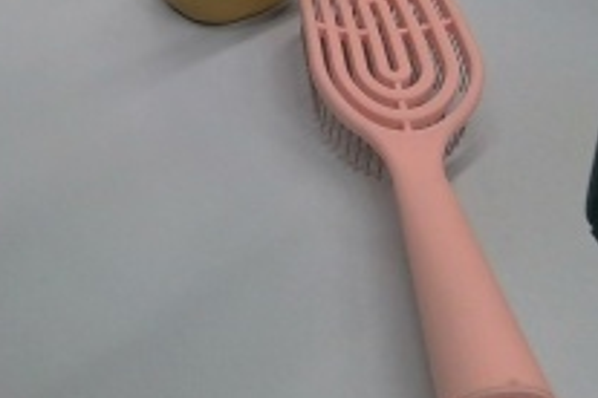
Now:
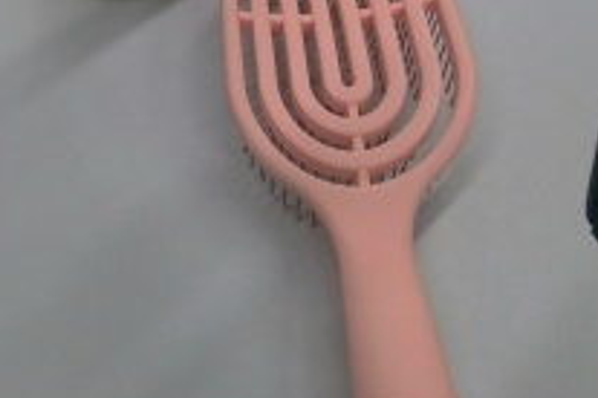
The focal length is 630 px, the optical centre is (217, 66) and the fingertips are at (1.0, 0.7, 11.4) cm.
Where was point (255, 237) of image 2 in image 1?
[324, 179]
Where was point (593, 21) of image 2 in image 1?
[571, 67]
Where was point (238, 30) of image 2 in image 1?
[317, 33]
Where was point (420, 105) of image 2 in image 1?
[444, 86]
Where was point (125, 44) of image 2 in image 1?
[217, 59]
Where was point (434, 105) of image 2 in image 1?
[454, 87]
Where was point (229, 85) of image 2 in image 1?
[313, 66]
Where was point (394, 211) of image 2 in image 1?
[431, 149]
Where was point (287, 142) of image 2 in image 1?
[354, 101]
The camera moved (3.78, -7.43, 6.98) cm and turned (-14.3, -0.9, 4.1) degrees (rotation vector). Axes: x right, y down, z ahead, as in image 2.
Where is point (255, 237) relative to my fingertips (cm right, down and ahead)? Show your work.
In image 1: (324, 179)
Lens distortion: small
Corrected for the turn = (324, 179) rotated by (14.3, 0.9, -4.1) degrees = (335, 13)
Shift in y = 13 − 237 = -224 px
Pixels from centre = 13 − 66 = -53 px
Depth = (focal length × move down − pixels from centre × move ahead) ÷ shift = (630 × (-7.43) − (-53) × 6.98) ÷ (-224) = (-4680.9 − (-369.94)) ÷ (-224) = -4310.96 ÷ (-224) = 19.2 cm
Right of the camera = (x − centre x) × depth ÷ focal length = (255 − 217) × 19.2 ÷ 630 = 1.2 cm
Down from the camera = (y − centre y) × depth ÷ focal length = (237 − 66) × 19.2 ÷ 630 = 5.2 cm
Offset = (right, down, depth) − fingertips = (1.2, 5.2, 19.2) − (1.0, 0.7, 11.4) = (0.2, 4.5, 7.8) cm
Would closing now pinch that exact spot? no
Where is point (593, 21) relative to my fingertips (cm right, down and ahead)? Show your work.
In image 1: (571, 67)
Lens distortion: small
Corrected for the turn = (571, 67) rotated by (14.3, 0.9, -4.1) degrees = (591, -122)
Shift in y = -122 − 21 = -143 px
Pixels from centre = -122 − 66 = -188 px
Depth = (focal length × move down − pixels from centre × move ahead) ÷ shift = (630 × (-7.43) − (-188) × 6.98) ÷ (-143) = (-4680.9 − (-1312.24)) ÷ (-143) = -3368.66 ÷ (-143) = 23.6 cm
Right of the camera = (x − centre x) × depth ÷ focal length = (593 − 217) × 23.6 ÷ 630 = 14.1 cm
Down from the camera = (y − centre y) × depth ÷ focal length = (21 − 66) × 23.6 ÷ 630 = -1.7 cm
Offset = (right, down, depth) − fingertips = (14.1, -1.7, 23.6) − (1.0, 0.7, 11.4) = (13.1, -2.4, 12.2) cm
Would closing now pinch that exact spot? no
